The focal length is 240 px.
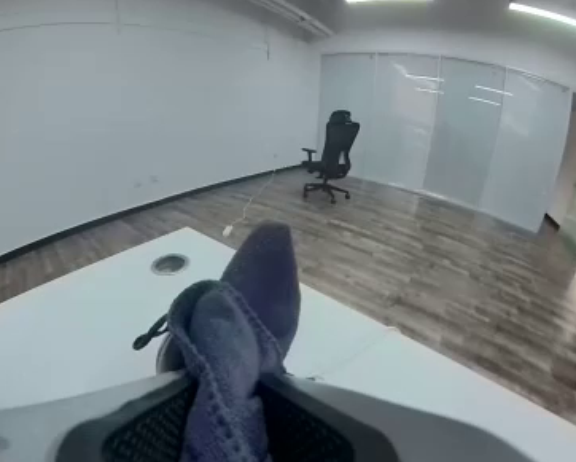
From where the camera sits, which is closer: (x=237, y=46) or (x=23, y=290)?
(x=23, y=290)

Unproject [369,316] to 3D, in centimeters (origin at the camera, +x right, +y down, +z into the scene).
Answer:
(49.0, 48.2, 136.3)

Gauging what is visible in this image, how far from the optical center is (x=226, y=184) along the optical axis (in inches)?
136.47

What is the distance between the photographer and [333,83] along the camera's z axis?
13.820 feet

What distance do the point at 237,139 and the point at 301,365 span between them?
3.527m

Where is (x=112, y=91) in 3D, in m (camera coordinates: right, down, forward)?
(-1.650, -1.465, 1.841)

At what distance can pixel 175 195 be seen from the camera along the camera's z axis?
278.7 cm

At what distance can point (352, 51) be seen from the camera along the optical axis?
3.826 meters

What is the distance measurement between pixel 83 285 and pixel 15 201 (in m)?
2.373

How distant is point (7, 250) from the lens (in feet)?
4.269

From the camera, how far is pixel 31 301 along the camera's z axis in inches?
8.78

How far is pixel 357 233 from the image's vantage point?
233.1 cm

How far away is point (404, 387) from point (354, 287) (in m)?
1.423

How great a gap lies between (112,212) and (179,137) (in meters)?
1.187

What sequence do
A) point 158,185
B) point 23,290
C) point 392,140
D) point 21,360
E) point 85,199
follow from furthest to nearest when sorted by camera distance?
1. point 392,140
2. point 158,185
3. point 85,199
4. point 23,290
5. point 21,360

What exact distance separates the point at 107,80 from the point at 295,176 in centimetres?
306.4

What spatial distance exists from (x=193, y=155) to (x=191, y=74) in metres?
0.999

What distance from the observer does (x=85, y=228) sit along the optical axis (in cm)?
195.2

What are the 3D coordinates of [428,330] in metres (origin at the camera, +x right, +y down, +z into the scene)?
(0.836, 0.544, 1.286)

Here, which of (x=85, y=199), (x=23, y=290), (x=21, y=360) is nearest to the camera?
(x=21, y=360)

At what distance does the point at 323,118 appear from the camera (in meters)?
4.533

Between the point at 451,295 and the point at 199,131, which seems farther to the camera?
the point at 199,131

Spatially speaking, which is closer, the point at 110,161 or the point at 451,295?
the point at 451,295
